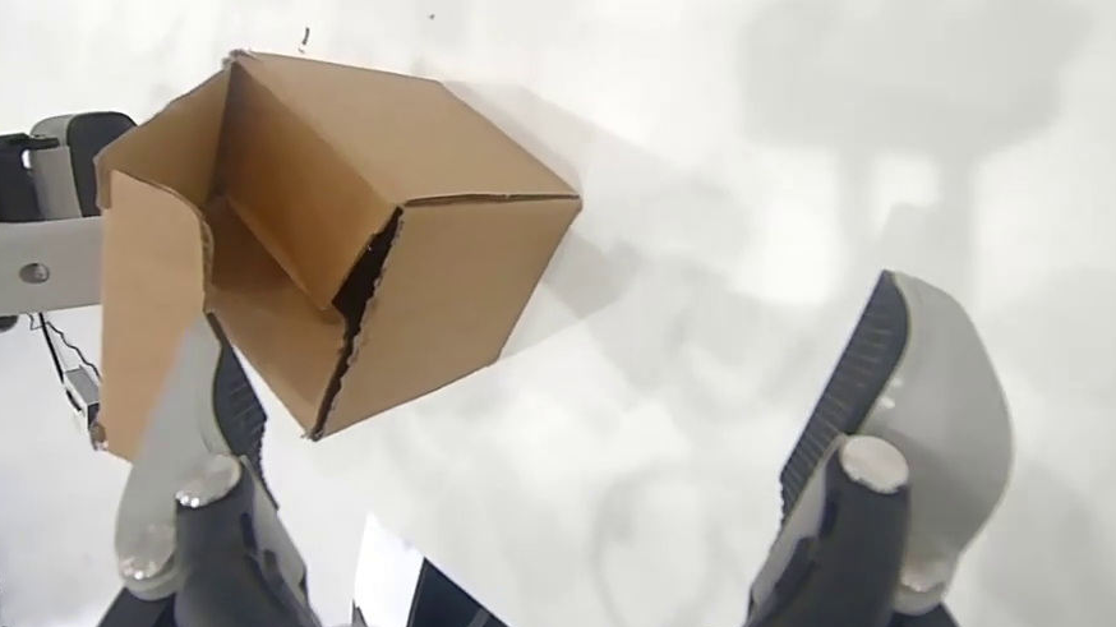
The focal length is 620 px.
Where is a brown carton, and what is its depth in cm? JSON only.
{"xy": [369, 238], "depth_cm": 14.3}
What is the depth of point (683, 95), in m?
0.18
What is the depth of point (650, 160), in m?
0.19
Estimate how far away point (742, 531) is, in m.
0.19
